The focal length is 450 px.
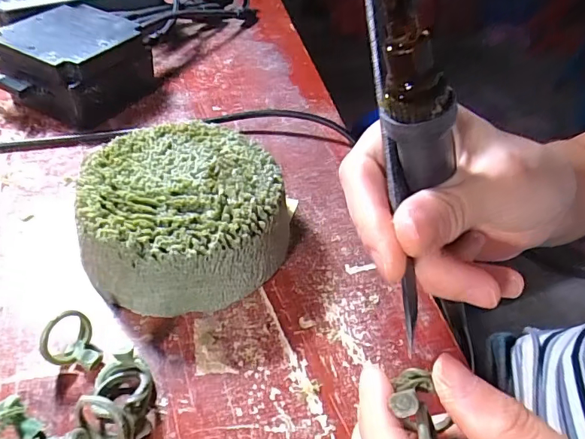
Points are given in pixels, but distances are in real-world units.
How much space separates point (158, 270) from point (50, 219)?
9.8 cm

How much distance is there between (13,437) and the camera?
17.0cm

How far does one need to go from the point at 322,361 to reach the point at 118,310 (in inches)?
3.99

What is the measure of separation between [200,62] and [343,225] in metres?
0.218

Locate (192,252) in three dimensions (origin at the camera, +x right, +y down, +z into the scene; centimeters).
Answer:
(-4.4, 1.5, 19.9)

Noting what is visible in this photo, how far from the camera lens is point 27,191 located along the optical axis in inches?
10.74

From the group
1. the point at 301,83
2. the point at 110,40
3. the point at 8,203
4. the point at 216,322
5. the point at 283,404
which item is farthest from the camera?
the point at 301,83

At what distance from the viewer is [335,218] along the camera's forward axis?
0.278 metres

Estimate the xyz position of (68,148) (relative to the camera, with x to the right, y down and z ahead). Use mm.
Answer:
(-148, -47, 301)

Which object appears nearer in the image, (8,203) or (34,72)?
(8,203)

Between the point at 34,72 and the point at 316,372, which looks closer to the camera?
the point at 316,372

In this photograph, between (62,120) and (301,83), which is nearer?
(62,120)

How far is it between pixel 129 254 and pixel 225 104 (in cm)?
19.0

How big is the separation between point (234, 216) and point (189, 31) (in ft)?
0.978

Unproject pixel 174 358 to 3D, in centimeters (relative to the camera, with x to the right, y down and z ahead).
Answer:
(-5.3, 6.3, 20.6)

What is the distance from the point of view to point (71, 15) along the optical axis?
331 millimetres

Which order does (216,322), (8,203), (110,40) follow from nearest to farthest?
(216,322) → (8,203) → (110,40)

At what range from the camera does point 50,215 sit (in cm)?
25.9

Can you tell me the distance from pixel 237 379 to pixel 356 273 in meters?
0.087

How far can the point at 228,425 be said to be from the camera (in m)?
0.188

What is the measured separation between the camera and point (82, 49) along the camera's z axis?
11.67 inches

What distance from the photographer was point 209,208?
0.211 m

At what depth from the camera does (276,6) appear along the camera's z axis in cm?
49.5
